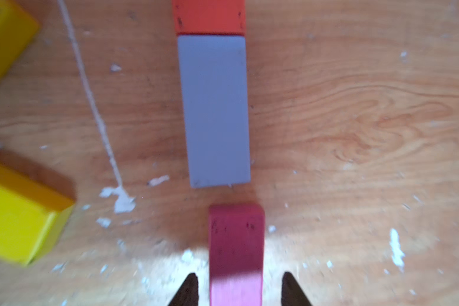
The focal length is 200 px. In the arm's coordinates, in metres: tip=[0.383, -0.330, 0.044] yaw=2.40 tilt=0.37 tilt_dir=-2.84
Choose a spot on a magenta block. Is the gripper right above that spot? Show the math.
Magenta block: at (236, 244)
Going straight down, the gripper lands at: (238, 277)
Error right in the picture ≈ -0.001 m
Error up in the picture ≈ 0.017 m
Picture right, in the arm's axes = (cos(yaw), sin(yaw)) = (cos(2.40), sin(2.40)) = (-0.737, 0.675)
Picture up, in the arm's axes = (-sin(yaw), cos(yaw)) = (-0.675, -0.737)
Move = error right × picture right + error up × picture up = -0.001 × (-0.737, 0.675) + 0.017 × (-0.675, -0.737) = (-0.011, -0.013) m
Target = tip + move = (0.383, -0.330) + (-0.011, -0.013) = (0.372, -0.343) m
Distance to move = √((-0.011)² + (-0.013)²) = 0.017 m
Lined up (within 0.02 m)? 0.017 < 0.02, so yes
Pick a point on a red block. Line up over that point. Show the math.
Red block: at (208, 15)
Going straight down, the gripper lands at: (238, 277)
Error right in the picture ≈ -0.011 m
Error up in the picture ≈ 0.112 m
Picture right, in the arm's axes = (cos(yaw), sin(yaw)) = (cos(2.40), sin(2.40)) = (-0.737, 0.675)
Picture up, in the arm's axes = (-sin(yaw), cos(yaw)) = (-0.675, -0.737)
Move = error right × picture right + error up × picture up = -0.011 × (-0.737, 0.675) + 0.112 × (-0.675, -0.737) = (-0.067, -0.090) m
Target = tip + move = (0.383, -0.330) + (-0.067, -0.090) = (0.316, -0.420) m
Distance to move = √((-0.067)² + (-0.090)²) = 0.112 m
Lined up already (within 0.02 m)? 0.112 ≥ 0.02, so no
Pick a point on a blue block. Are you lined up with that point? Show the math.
Blue block: at (215, 110)
Going straight down, the gripper lands at: (238, 277)
Error right in the picture ≈ -0.009 m
Error up in the picture ≈ 0.076 m
Picture right, in the arm's axes = (cos(yaw), sin(yaw)) = (cos(2.40), sin(2.40)) = (-0.737, 0.675)
Picture up, in the arm's axes = (-sin(yaw), cos(yaw)) = (-0.675, -0.737)
Move = error right × picture right + error up × picture up = -0.009 × (-0.737, 0.675) + 0.076 × (-0.675, -0.737) = (-0.045, -0.062) m
Target = tip + move = (0.383, -0.330) + (-0.045, -0.062) = (0.338, -0.392) m
Distance to move = √((-0.045)² + (-0.062)²) = 0.077 m
Lined up (within 0.02 m)? 0.077 ≥ 0.02, so no
